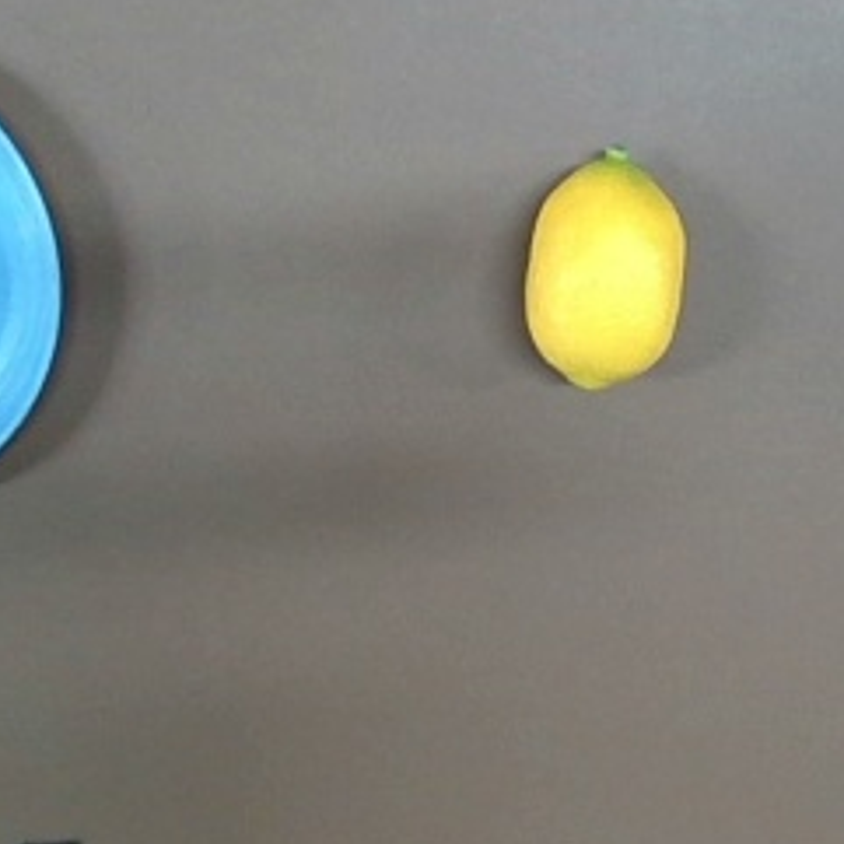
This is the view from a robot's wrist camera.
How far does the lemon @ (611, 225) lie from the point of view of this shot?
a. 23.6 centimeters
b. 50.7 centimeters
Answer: b. 50.7 centimeters
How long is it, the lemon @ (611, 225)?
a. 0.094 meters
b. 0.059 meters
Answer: a. 0.094 meters
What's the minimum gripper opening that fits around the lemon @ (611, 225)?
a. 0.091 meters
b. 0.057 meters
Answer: b. 0.057 meters
